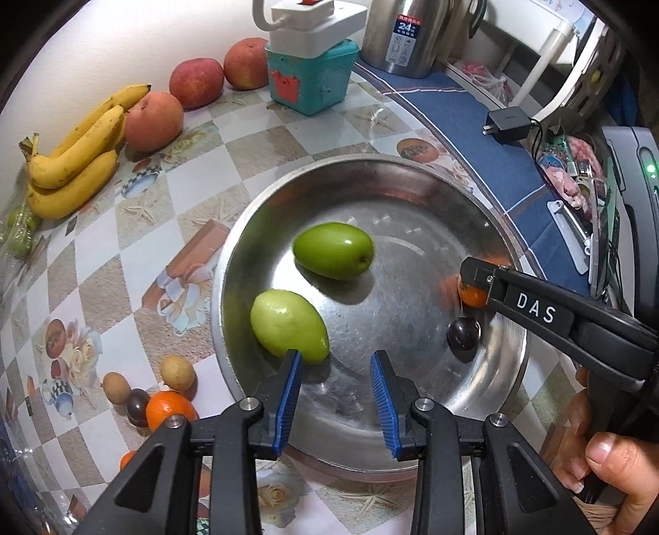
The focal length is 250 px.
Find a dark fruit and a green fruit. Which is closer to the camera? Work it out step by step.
Dark fruit: pixel (463, 335), depth: about 16.3 cm
Green fruit: pixel (284, 320), depth: about 13.7 cm
Comparison: 13.7 < 16.3
Answer: green fruit
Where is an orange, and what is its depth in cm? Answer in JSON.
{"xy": [165, 403], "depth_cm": 12.0}
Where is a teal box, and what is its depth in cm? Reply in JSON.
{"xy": [307, 86], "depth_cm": 19.1}
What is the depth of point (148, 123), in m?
0.161
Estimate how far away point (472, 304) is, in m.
0.174
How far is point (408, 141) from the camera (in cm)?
23.4
